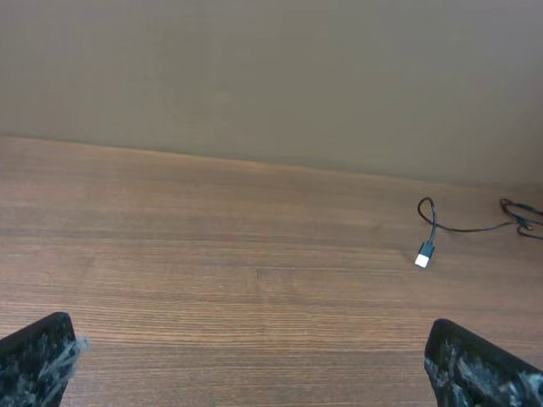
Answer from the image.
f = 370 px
The camera's distance to the spot at pixel 325,253 comes out to 17.3 in.
Measured from the camera, the spot at pixel 100,187 is 18.7 in away.
From the camera's viewpoint, the farther of the spot at pixel 427,190 and the spot at pixel 523,294 is the spot at pixel 427,190.
From the viewpoint of this photo, the spot at pixel 309,258 is 16.8 in away.
In this image, the depth of the spot at pixel 94,174 is roughly 19.8 in.
Seen from the camera, the spot at pixel 260,169 lies at a depth of 24.3 in.
